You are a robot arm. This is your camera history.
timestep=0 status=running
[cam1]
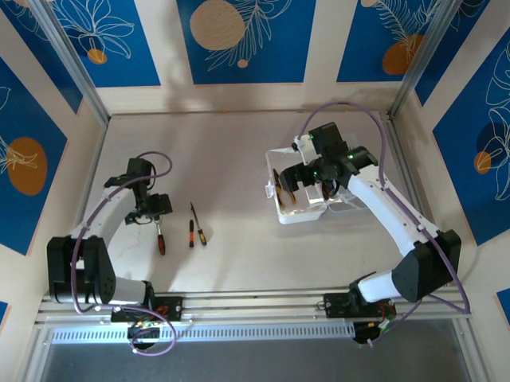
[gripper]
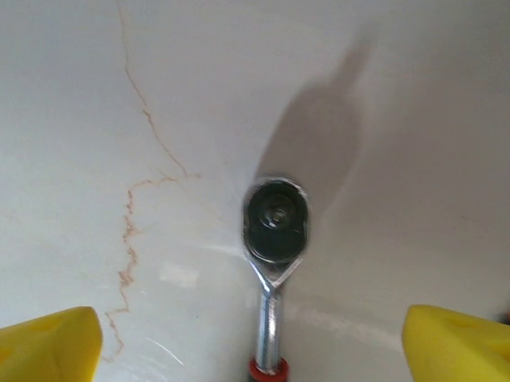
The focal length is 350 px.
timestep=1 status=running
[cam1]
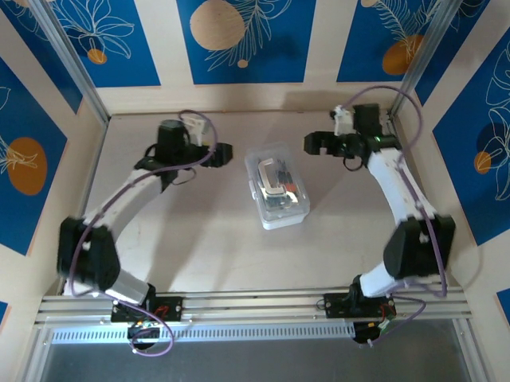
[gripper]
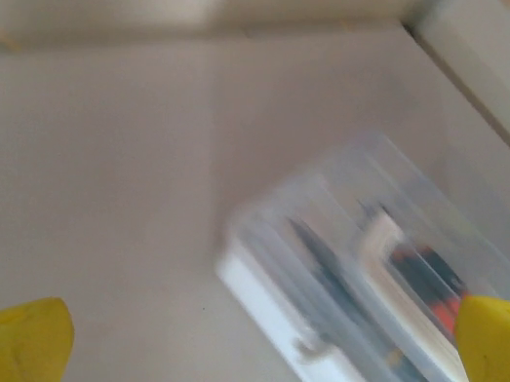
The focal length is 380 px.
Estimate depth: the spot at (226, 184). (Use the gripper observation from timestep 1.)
Approximately 38.3 centimeters.
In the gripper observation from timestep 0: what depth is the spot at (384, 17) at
Approximately 13.0 centimeters.
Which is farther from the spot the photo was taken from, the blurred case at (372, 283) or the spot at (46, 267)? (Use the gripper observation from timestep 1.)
The spot at (46, 267).
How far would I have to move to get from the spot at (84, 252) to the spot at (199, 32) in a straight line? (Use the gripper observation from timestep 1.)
Approximately 32.7 centimeters.
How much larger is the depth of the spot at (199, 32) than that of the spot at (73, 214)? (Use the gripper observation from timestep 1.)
Approximately 18.1 centimeters.
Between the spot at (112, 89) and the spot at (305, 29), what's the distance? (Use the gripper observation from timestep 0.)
Approximately 7.8 centimeters.
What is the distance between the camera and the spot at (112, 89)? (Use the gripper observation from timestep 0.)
Approximately 13.7 centimeters.
